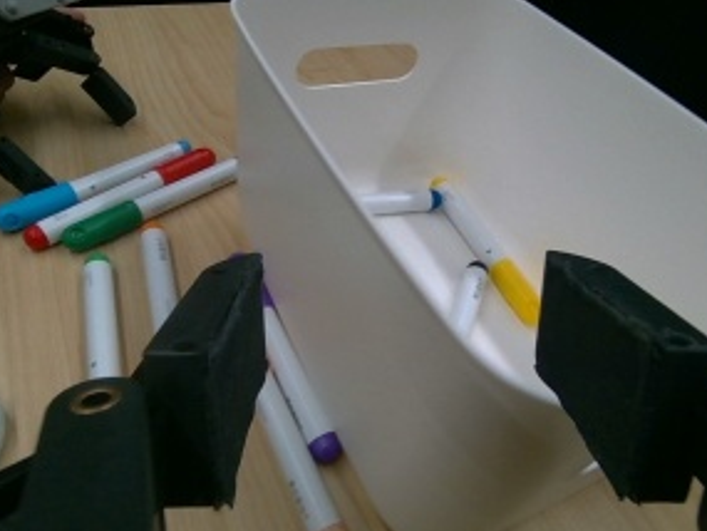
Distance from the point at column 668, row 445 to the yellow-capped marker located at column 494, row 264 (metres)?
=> approx. 0.29 metres
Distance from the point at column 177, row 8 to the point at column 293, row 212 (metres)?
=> approx. 0.45 metres
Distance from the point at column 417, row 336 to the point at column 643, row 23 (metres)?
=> approx. 1.63 metres
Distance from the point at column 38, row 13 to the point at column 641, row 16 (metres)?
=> approx. 1.56 metres
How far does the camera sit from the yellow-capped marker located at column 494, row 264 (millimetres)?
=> approx. 355 millimetres
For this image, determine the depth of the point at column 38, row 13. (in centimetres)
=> approx. 30 centimetres
